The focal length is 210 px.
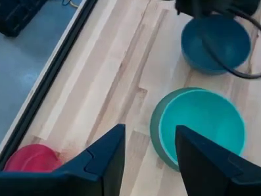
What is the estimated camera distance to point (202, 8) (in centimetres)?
32.0

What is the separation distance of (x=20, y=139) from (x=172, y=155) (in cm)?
34.3

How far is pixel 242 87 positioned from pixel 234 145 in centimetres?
17.2

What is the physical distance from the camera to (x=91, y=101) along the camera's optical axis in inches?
20.08

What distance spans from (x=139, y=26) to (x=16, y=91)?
3.812ft

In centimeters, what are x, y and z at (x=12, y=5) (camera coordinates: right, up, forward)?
(-80.1, 62.9, 143.3)

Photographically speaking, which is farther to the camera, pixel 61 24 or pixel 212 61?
pixel 61 24

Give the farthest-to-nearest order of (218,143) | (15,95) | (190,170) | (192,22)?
(15,95), (192,22), (218,143), (190,170)

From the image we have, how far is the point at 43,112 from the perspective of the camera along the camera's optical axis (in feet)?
1.666

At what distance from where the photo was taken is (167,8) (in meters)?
0.592

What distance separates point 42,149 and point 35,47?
128.3 cm

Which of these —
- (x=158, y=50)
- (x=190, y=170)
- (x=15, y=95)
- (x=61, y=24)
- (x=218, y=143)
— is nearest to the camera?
(x=190, y=170)

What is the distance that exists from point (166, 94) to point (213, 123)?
0.125 meters

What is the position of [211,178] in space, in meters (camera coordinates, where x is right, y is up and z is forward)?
(0.026, -0.026, 0.068)

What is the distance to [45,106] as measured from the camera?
1.679 ft

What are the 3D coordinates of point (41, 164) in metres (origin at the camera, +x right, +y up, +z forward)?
(-0.186, -0.138, 0.442)

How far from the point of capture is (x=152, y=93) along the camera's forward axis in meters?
0.508

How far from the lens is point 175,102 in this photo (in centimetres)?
43.8

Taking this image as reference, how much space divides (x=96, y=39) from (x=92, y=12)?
3.56 inches

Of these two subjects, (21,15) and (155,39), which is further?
(21,15)

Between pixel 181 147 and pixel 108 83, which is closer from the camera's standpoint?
pixel 181 147

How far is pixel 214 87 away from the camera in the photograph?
50.5cm

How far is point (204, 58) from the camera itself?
51.5 cm
